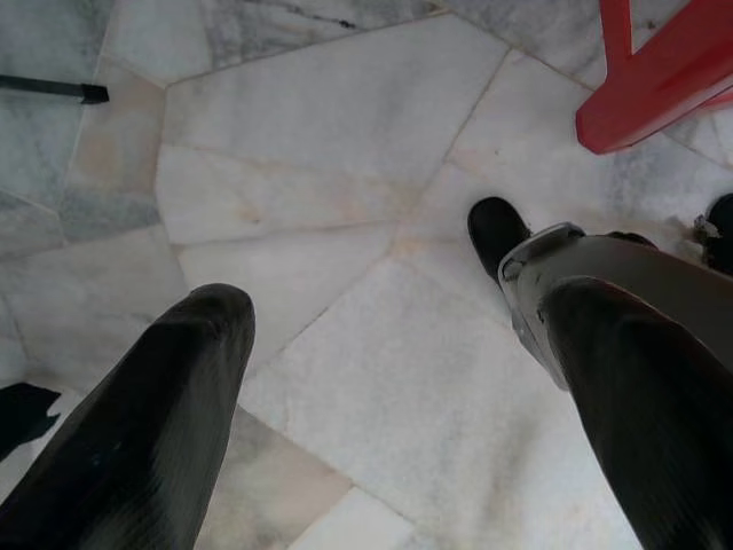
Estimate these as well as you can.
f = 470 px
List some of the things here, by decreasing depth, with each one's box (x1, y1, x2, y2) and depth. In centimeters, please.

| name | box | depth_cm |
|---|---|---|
| black shoe | [467, 197, 530, 284] | 58.3 |
| red metal stand | [576, 0, 733, 154] | 35.7 |

